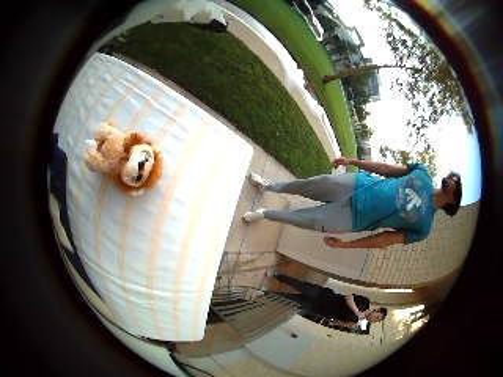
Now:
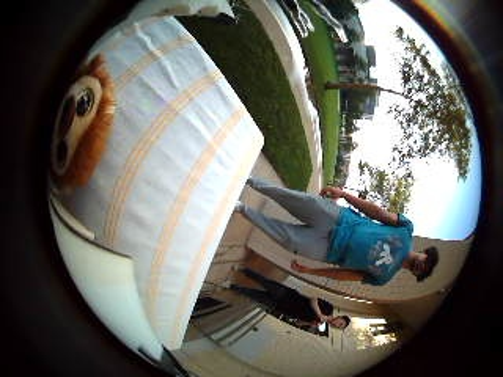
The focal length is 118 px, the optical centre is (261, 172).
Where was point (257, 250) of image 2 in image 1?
[289, 254]
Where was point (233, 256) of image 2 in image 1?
[264, 262]
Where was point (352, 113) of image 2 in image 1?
[360, 99]
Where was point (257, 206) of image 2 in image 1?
[281, 208]
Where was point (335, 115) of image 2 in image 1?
[343, 106]
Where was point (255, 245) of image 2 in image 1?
[286, 249]
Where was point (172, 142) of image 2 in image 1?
[194, 160]
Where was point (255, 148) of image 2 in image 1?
[246, 155]
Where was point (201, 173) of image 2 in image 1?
[213, 175]
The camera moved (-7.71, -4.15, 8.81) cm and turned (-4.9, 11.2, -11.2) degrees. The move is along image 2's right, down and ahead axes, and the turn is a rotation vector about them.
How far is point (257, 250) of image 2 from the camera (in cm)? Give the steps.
Match in image 1: (289, 254)
Lens distortion: too large to triangulate
Estimated depth ≈ 140.7 cm
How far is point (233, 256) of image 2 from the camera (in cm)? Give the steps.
Match in image 1: (264, 262)
Lens distortion: too large to triangulate
Estimated depth ≈ 132.2 cm
